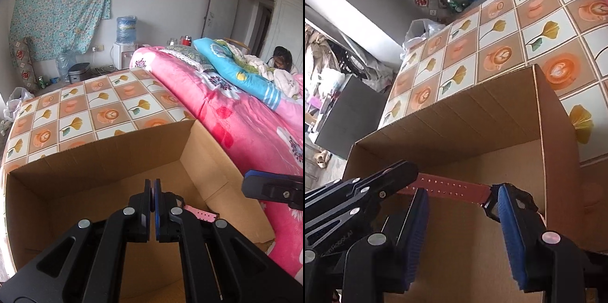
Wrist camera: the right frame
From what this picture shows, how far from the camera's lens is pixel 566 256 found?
68 mm

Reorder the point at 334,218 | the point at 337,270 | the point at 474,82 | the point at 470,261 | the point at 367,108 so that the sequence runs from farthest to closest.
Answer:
the point at 367,108, the point at 474,82, the point at 470,261, the point at 334,218, the point at 337,270

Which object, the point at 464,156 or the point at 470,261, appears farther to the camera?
the point at 464,156

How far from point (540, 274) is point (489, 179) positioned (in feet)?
0.772

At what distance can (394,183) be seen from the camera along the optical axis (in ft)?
0.589

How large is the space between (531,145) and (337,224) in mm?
228

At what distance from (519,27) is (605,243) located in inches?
15.29

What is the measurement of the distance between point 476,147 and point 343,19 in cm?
180.0

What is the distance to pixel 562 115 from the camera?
0.693 feet

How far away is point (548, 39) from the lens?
13.27 inches

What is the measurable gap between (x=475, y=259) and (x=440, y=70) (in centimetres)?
40.7

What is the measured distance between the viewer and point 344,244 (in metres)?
0.125

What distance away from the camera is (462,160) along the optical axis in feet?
1.142

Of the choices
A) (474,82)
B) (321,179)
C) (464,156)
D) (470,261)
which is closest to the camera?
(470,261)

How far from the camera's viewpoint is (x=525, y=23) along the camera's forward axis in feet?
1.294

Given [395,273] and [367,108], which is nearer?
[395,273]

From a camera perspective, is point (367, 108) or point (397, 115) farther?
point (367, 108)

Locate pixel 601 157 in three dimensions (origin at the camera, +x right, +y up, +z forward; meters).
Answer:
(0.147, -0.008, 0.214)

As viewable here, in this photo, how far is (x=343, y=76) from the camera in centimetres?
163.3

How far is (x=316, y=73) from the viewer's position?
174.9cm

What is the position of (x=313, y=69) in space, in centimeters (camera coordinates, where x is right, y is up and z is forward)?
(-124.1, 68.7, 174.3)

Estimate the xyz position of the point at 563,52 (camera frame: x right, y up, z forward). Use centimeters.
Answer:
(15.4, 14.1, 30.5)

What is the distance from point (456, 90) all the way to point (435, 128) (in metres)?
0.176
